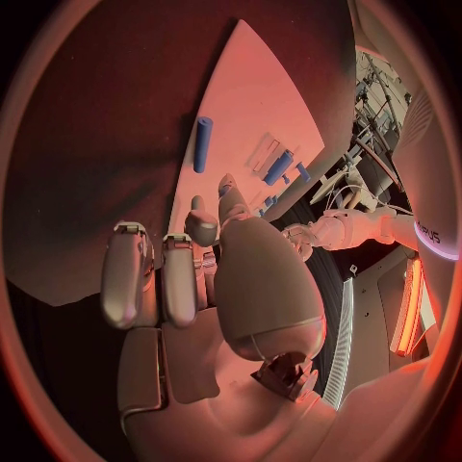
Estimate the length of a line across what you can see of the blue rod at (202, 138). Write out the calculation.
Actual size ~ 4.9 cm
Opposite edges: (199, 173), (205, 116)
Size in the image = sqrt((205 - 199)**2 + (173 - 116)**2) = 57 px
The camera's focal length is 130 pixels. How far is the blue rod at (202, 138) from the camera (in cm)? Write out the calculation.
Depth = focal length * actual size / size in the image = 130 * 4.9 / 57 = 11.2 cm
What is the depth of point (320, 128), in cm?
21.0
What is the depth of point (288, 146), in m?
0.209
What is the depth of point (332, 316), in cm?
148.3
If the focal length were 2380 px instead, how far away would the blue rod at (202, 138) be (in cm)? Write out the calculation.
Depth = focal length * actual size / size in the image = 2380 * 4.9 / 57 = 204.6 cm
